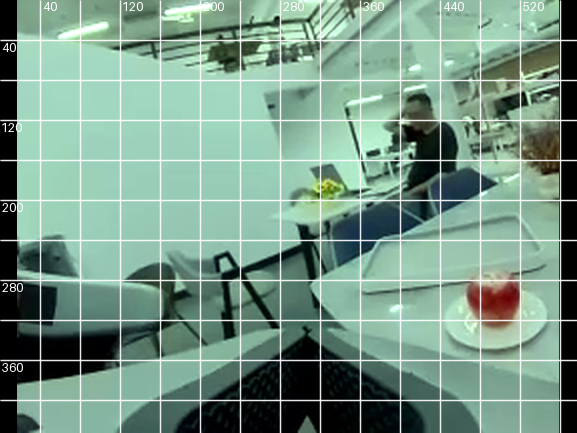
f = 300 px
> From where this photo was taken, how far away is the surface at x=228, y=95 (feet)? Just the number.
10.5
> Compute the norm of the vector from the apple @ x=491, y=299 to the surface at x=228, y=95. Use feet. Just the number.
10.9
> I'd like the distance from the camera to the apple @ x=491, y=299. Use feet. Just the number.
1.2
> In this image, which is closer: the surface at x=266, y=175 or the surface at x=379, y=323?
surface at x=379, y=323
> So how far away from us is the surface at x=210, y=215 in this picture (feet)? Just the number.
10.2
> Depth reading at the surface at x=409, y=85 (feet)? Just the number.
19.1
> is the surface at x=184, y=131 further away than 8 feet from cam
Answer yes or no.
yes
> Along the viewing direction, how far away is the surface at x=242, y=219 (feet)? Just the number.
10.8
